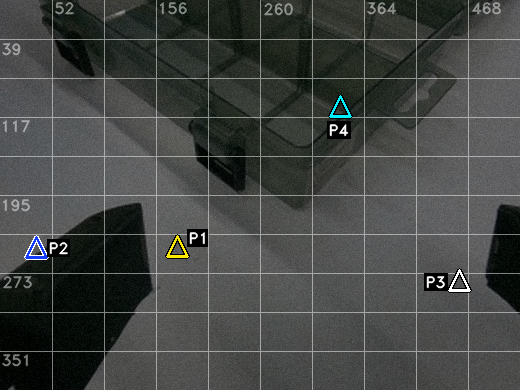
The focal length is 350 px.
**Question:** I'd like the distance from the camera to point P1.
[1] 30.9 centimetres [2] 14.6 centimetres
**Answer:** 2

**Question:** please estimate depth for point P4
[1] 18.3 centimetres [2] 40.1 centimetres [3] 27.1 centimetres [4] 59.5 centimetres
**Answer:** 1

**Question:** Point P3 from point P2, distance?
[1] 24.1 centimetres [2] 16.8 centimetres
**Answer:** 2

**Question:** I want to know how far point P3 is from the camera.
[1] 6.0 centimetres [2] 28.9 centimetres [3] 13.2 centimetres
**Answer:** 3

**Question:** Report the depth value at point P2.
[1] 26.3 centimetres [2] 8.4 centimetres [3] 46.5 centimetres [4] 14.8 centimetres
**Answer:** 4

